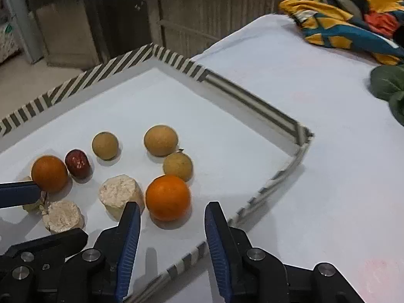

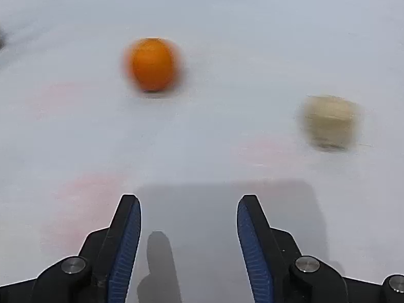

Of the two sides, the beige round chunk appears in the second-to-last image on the left.
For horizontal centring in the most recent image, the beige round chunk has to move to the left.
